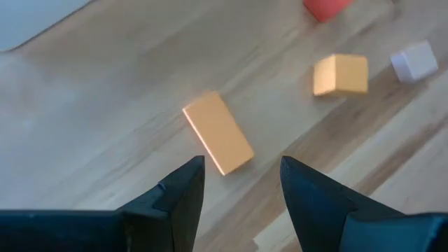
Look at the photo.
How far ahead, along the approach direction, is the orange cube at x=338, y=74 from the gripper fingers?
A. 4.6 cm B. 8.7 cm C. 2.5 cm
B.
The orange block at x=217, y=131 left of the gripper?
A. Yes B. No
A.
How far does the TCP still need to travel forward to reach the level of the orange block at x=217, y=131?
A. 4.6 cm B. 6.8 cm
B.
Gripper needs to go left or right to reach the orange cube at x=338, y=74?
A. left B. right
B.
